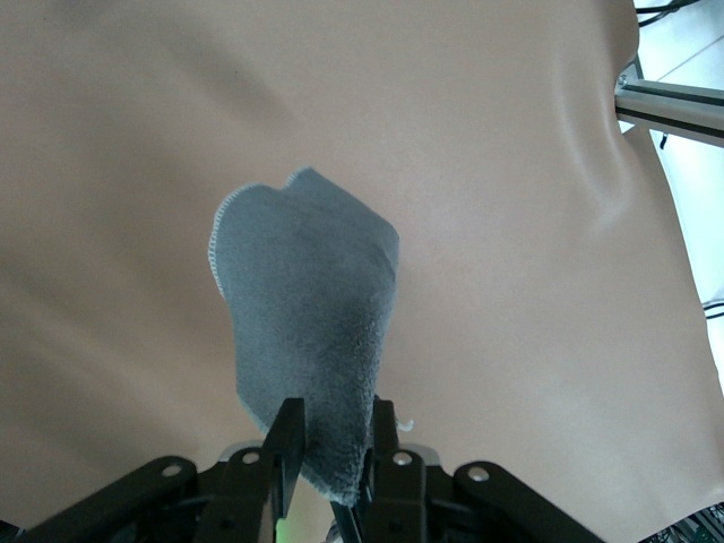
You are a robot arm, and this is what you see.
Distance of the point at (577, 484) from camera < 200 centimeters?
Yes.
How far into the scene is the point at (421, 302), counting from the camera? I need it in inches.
26.2 inches.
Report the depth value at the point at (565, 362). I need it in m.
0.793 meters.
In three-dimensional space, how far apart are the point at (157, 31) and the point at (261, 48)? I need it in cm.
10.4 centimeters.
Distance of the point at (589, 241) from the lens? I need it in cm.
67.6 centimeters.
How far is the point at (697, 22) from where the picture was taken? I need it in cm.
55.3 centimeters.
